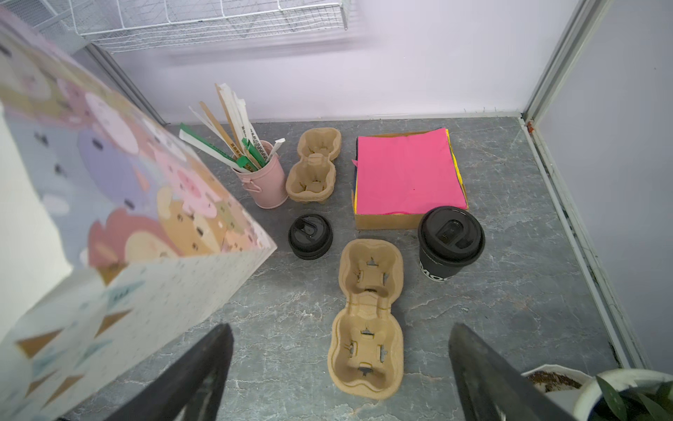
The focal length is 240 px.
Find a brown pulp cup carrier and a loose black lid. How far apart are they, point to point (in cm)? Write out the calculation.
Brown pulp cup carrier: pixel (367, 321), depth ≈ 36.9 cm
Loose black lid: pixel (309, 235), depth ≈ 47.0 cm
Gap across the image ≈ 15.3 cm
Depth gap = 47.0 − 36.9 = 10.1 cm
Distance = √(gap across the image² + depth gap²) = √(15.3² + 10.1²) = 18.3 cm
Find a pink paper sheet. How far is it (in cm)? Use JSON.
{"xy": [408, 174], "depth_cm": 49.7}
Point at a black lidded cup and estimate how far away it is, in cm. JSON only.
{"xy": [449, 240], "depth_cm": 33.1}
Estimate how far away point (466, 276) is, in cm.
41.6
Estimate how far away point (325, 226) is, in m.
0.480
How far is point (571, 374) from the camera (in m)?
0.314
